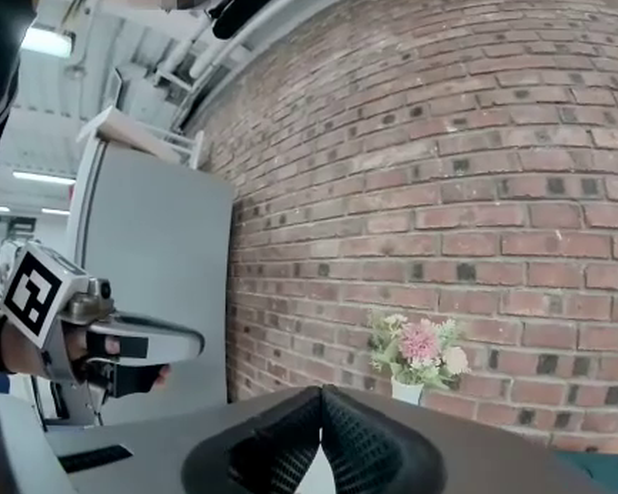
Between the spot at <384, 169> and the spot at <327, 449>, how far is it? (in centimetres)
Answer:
about 59.6 cm
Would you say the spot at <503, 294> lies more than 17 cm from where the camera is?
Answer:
yes
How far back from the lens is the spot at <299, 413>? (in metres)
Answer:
about 0.078 m
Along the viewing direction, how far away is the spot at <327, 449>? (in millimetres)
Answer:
about 81 mm
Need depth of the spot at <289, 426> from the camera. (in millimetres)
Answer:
about 70 mm
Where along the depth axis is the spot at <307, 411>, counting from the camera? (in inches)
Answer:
about 3.3 in
